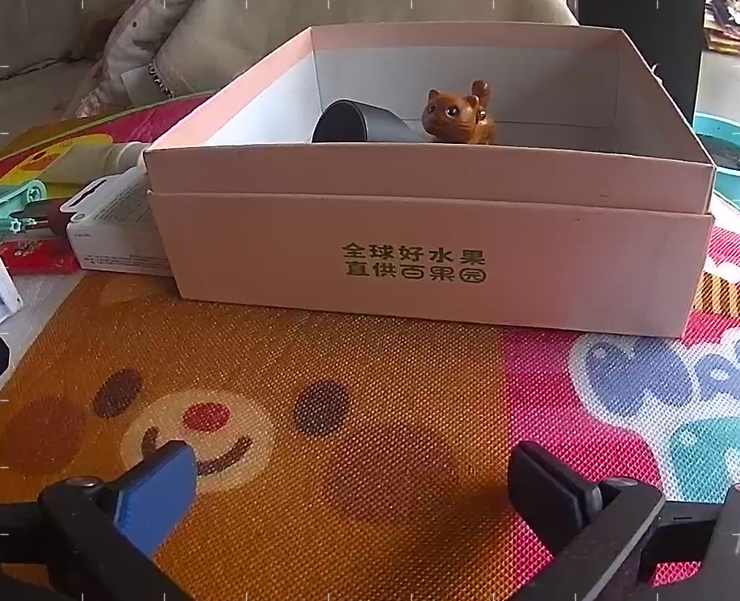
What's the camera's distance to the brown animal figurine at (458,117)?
288 mm.
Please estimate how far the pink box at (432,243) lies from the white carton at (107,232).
Roughly 146 mm in a straight line.
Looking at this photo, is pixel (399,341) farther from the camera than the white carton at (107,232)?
No
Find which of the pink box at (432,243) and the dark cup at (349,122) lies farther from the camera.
That's the dark cup.
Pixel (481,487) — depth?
I'd say 153 mm.
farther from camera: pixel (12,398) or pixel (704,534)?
That's pixel (12,398).
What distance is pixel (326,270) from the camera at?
The depth is 205 mm.
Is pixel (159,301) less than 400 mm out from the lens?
Yes
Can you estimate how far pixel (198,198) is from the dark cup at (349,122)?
They're about 84 mm apart.
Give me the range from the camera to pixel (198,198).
Somewhere near 198 mm.
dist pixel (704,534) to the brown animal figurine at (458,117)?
Best guess: 246 mm.
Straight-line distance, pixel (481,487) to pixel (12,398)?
Straight line: 173 mm.
